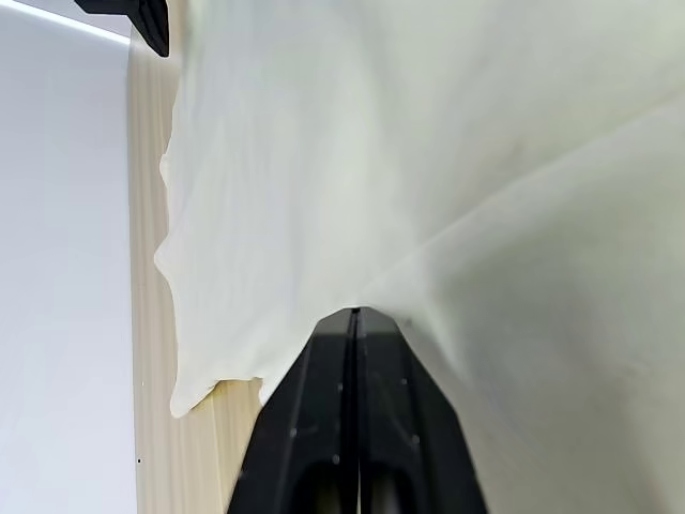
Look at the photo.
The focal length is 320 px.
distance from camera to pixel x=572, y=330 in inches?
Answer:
2.8in
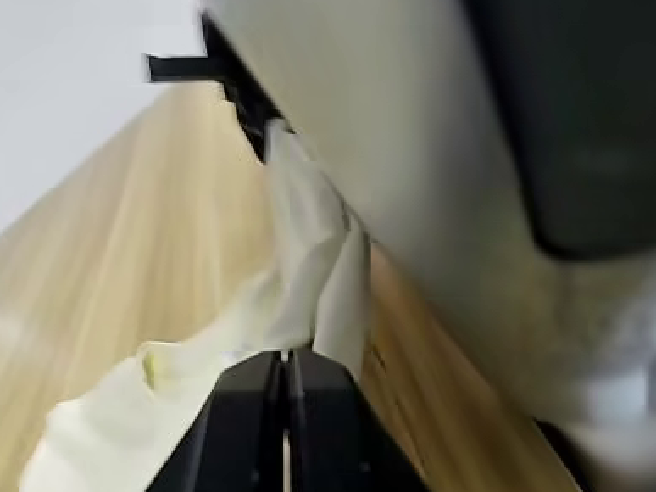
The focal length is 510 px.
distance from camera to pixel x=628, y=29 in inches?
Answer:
3.3in
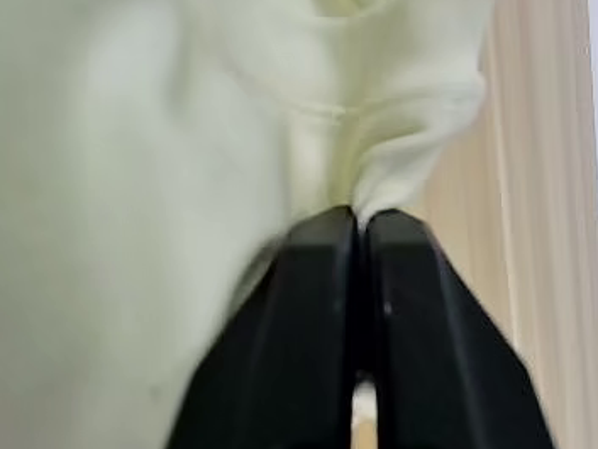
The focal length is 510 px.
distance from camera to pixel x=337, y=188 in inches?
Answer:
3.8in
